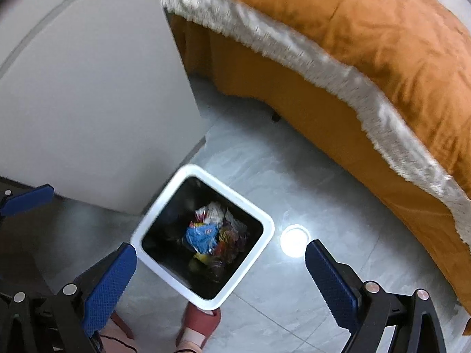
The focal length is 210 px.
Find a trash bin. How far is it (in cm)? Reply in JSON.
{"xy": [167, 213], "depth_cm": 41.7}
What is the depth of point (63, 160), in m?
0.26
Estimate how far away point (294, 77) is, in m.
0.39
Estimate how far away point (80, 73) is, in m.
0.19
